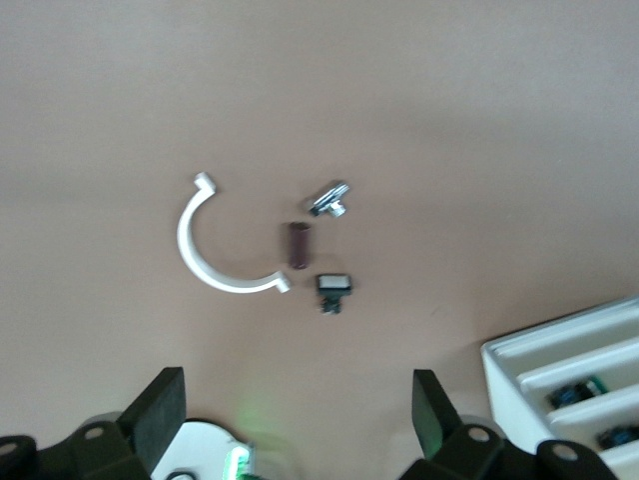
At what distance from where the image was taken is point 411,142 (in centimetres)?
50.7

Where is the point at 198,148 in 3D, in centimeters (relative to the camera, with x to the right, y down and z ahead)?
(-15.8, -12.1, 48.9)

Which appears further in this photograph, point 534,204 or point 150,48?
point 534,204

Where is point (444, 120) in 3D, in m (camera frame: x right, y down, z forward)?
(0.158, -0.160, 0.499)

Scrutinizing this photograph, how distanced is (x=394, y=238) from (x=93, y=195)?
1.356 ft

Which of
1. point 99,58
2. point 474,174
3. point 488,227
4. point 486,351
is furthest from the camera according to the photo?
point 486,351

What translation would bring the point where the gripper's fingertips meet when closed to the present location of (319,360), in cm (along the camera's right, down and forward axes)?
(0.4, 13.2, 48.3)

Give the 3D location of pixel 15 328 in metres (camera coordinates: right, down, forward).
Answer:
(-0.461, 0.126, 0.576)

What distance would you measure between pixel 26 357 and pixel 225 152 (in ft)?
1.508

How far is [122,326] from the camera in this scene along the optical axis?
589mm

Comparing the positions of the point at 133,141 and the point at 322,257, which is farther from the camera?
the point at 322,257

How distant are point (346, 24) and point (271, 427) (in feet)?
2.144

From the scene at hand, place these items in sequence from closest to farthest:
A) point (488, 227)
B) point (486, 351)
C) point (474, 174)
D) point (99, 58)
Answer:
point (99, 58)
point (474, 174)
point (488, 227)
point (486, 351)

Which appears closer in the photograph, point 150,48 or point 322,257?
point 150,48

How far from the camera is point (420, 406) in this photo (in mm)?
140

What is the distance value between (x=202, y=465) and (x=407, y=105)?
63.6cm

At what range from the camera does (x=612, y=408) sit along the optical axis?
51.6cm

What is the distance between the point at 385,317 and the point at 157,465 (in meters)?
0.521

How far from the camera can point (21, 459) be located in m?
0.094

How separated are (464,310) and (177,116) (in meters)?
0.512

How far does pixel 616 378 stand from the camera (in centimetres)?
58.8

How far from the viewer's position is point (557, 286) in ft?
2.045

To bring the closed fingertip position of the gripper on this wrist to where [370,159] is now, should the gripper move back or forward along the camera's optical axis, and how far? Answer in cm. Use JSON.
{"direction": "forward", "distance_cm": 34.8}

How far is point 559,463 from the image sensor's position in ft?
0.302

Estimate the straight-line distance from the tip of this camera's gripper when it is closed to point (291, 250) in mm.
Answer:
378

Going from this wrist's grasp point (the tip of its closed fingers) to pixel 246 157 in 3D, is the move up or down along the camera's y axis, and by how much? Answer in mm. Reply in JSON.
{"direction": "up", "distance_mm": 174}

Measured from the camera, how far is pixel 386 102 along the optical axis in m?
0.484
